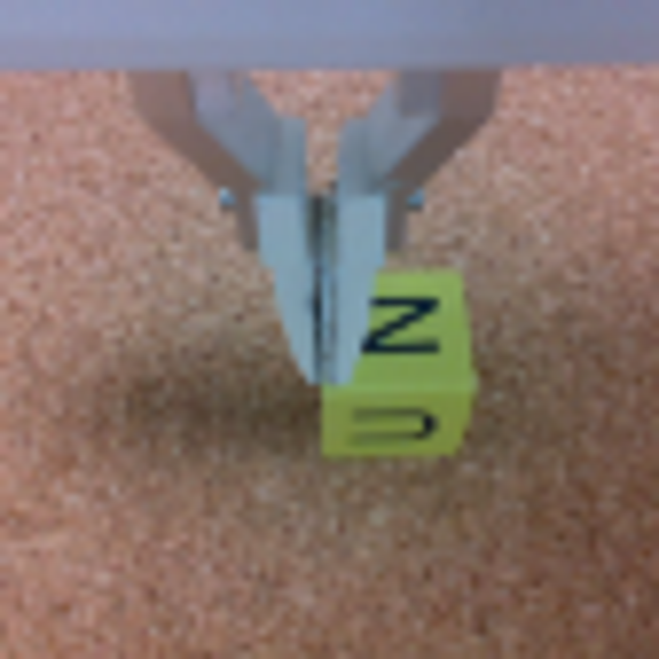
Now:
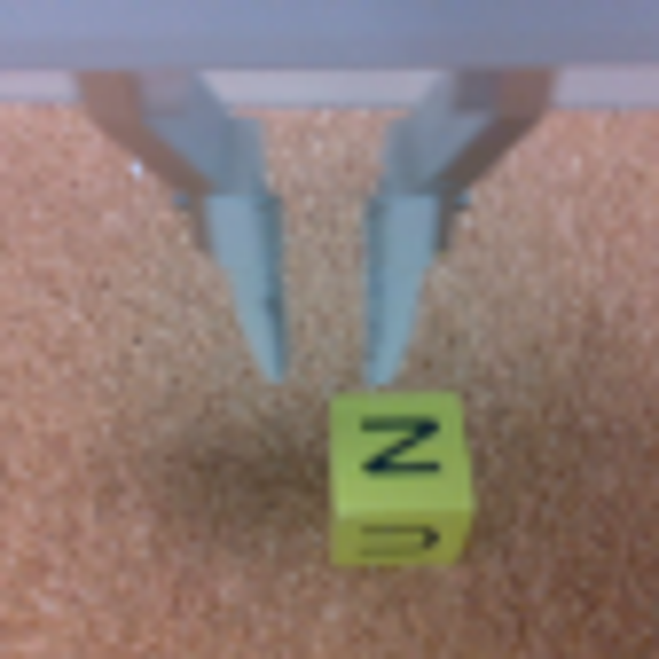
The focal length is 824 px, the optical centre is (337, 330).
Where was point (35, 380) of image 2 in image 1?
[59, 277]
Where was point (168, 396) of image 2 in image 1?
[199, 293]
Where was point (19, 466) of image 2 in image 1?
[43, 363]
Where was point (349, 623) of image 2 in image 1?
[393, 524]
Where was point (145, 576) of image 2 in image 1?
[175, 474]
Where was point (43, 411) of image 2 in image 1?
[67, 308]
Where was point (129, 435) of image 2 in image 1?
[158, 332]
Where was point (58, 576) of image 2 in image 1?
[85, 473]
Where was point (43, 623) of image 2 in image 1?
[68, 520]
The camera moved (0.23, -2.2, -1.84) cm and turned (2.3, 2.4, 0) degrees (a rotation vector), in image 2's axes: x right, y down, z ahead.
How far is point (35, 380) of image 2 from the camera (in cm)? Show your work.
Match in image 1: (59, 277)
Lens distortion: small
With the camera's turn undone = (59, 277) rotated by (-2.3, -2.4, 0) degrees = (21, 310)
Disparity in y = 310 − 380 = -70 px
Pixels from centre = 310 − 330 = -20 px
Depth = (focal length × move down − pixels from centre × move ahead) ÷ disparity = (824 × (-2.2) − (-20) × (-1.84)) ÷ (-70) = (-1812.8 − 36.8) ÷ (-70) = -1849.6 ÷ (-70) = 26.4 cm
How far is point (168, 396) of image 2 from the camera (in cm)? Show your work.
Match in image 1: (199, 293)
Lens distortion: small
With the camera's turn undone = (199, 293) rotated by (-2.3, -2.4, 0) degrees = (163, 326)
Disparity in y = 326 − 396 = -70 px
Pixels from centre = 326 − 330 = -4 px
Depth = (focal length × move down − pixels from centre × move ahead) ÷ disparity = (824 × (-2.2) − (-4) × (-1.84)) ÷ (-70) = (-1812.8 − 7.36) ÷ (-70) = -1820.16 ÷ (-70) = 26.0 cm
